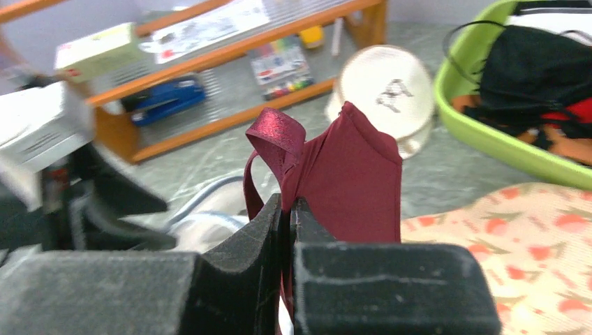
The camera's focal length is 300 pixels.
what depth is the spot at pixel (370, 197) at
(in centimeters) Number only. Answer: 15.4
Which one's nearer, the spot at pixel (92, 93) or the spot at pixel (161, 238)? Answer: spot at pixel (161, 238)
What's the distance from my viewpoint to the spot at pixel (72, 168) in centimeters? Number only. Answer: 22.7
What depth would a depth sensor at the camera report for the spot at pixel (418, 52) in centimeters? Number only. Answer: 56.8
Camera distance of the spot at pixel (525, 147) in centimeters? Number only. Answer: 36.9
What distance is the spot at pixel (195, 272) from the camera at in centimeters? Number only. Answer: 3.2
